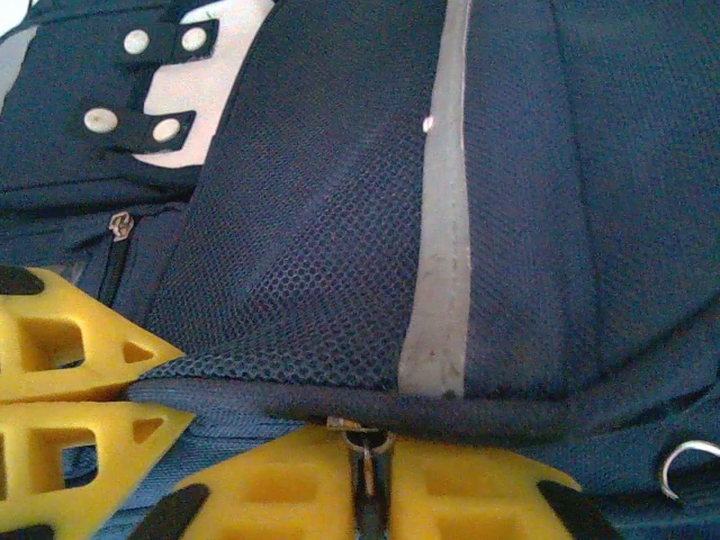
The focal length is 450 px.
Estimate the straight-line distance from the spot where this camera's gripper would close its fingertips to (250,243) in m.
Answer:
0.071

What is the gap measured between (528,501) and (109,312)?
0.087 m

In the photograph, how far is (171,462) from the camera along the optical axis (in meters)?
0.111

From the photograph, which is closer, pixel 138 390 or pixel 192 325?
pixel 138 390

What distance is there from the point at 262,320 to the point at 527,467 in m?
0.073

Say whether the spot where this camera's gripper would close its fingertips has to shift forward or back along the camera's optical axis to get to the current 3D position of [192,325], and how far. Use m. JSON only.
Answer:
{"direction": "forward", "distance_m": 0.035}

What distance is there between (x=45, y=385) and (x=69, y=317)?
14 mm

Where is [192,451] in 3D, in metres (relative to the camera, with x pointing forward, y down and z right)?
(0.109, 0.044, -0.041)

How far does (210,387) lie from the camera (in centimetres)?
8.2

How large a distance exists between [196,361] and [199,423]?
0.024 meters

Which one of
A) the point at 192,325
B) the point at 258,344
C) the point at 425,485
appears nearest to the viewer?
the point at 425,485

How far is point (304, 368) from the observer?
3.15 inches

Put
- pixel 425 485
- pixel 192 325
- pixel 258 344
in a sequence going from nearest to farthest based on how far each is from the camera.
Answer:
pixel 425 485 → pixel 258 344 → pixel 192 325

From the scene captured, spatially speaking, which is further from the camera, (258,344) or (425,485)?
(258,344)

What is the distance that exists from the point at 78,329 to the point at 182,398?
0.028 meters

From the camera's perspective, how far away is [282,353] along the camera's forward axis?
84 millimetres

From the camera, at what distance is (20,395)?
77 mm

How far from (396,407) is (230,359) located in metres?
0.033

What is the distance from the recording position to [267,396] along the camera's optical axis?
0.078m

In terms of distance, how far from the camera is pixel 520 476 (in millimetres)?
65

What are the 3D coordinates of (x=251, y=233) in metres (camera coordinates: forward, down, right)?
(0.138, -0.013, -0.034)

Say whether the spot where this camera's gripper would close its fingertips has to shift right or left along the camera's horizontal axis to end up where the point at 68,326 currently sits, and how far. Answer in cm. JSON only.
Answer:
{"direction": "left", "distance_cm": 6.2}

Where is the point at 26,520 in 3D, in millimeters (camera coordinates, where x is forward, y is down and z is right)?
(71, 39, -54)

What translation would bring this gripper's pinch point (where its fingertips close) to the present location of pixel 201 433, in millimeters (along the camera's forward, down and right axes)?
(12, 3, -39)

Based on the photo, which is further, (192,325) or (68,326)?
(192,325)

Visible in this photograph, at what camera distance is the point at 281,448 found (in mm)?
75

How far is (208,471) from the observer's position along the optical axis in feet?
0.224
